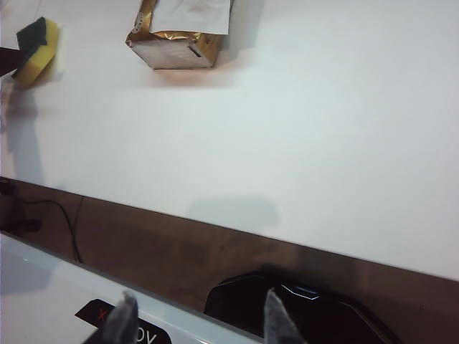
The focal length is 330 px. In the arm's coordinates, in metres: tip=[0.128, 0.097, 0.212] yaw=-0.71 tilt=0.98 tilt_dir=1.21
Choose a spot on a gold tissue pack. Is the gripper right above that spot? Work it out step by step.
Gold tissue pack: at (165, 49)
Where the gripper would land: (391, 292)
Offset right in the image ≈ -0.158 m
Offset up in the image ≈ 0.254 m
Image right, in the arm's axes = (cos(yaw), sin(yaw)) = (cos(-0.71), sin(-0.71)) = (0.758, -0.652)
Image up, in the arm's axes = (-sin(yaw), cos(yaw)) = (0.652, 0.758)
Move = offset right × image right + offset up × image up = -0.158 × (0.758, -0.652) + 0.254 × (0.652, 0.758) = (0.046, 0.296) m
New position = tip + move = (0.128, 0.097) + (0.046, 0.296) = (0.174, 0.393) m
Distance to move = √(0.046² + 0.296²) = 0.300 m
Lined up (within 0.02 m)? 0.300 ≥ 0.02, so no
